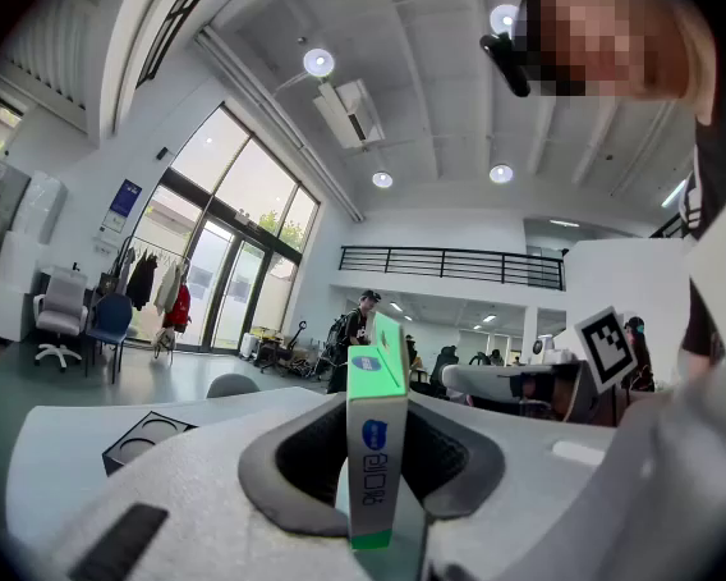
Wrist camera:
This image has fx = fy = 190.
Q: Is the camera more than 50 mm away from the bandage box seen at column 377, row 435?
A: Yes.
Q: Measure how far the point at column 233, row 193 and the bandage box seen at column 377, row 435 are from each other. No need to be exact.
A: Approx. 443 cm.
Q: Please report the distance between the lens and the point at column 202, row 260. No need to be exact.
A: Approx. 287 cm.
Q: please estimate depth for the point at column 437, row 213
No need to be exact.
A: Approx. 533 cm.
